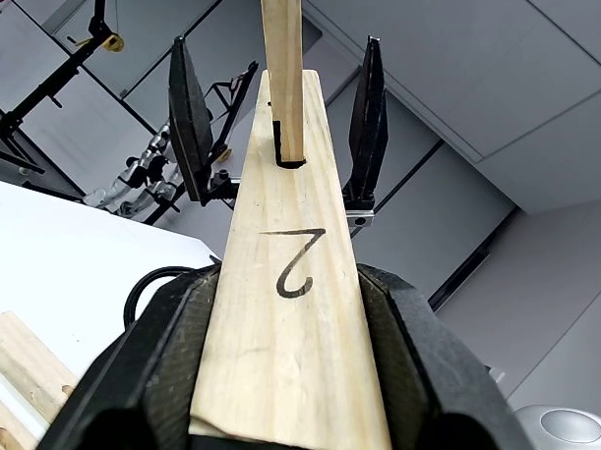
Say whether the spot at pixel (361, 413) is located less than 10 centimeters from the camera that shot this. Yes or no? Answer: yes
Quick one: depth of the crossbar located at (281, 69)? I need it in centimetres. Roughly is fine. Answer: Maybe 11 centimeters.
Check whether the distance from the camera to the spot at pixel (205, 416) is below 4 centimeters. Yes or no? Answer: no
